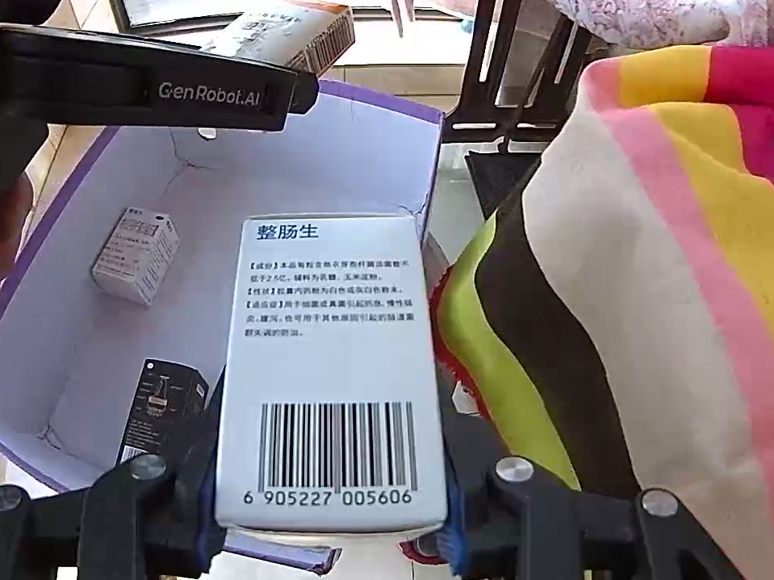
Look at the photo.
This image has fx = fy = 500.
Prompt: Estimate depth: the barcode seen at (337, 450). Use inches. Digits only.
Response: 3.3

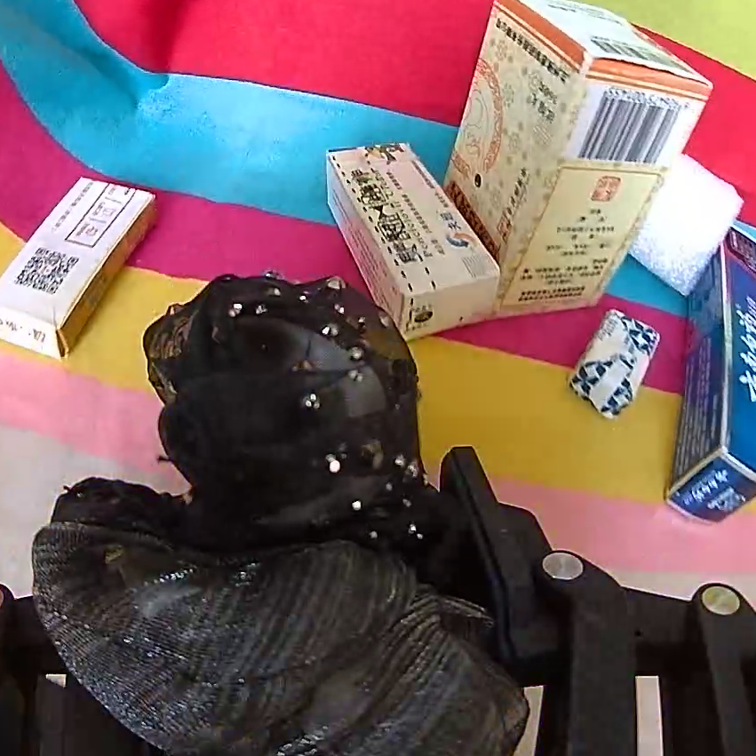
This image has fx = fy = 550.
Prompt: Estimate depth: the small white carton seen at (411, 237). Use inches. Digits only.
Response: 6.8

